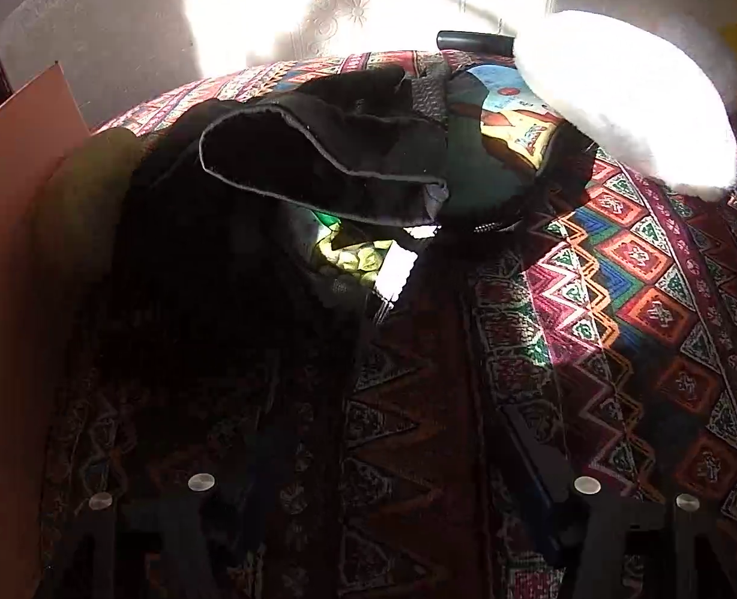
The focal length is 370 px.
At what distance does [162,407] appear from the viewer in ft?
0.441

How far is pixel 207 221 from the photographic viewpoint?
150mm

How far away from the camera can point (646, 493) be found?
0.317ft

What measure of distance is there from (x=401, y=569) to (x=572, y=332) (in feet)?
0.385

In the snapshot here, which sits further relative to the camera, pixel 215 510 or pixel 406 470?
pixel 406 470

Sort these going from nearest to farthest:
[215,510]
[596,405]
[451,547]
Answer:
[215,510] < [451,547] < [596,405]

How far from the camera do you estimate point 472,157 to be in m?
0.171

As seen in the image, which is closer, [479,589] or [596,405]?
[479,589]

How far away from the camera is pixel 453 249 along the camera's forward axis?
0.555 ft

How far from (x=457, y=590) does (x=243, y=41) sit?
0.651m

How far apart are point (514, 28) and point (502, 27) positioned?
0.062 feet

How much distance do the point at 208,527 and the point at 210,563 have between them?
1.2cm

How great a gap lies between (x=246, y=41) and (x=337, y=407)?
1.877 ft

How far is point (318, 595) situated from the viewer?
9.2 cm

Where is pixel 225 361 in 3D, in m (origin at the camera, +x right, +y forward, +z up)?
(-0.061, 0.146, -0.025)

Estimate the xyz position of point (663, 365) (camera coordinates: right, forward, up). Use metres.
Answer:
(0.134, 0.127, -0.029)

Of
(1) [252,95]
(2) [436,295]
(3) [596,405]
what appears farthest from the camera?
(1) [252,95]

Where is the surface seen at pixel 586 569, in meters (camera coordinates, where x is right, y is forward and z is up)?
(0.038, 0.044, -0.048)

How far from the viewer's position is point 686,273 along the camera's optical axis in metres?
0.154

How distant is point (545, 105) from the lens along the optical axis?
0.198m

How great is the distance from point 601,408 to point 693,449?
0.053 meters

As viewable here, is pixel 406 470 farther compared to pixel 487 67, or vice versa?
pixel 487 67

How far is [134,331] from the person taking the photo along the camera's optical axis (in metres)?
0.161
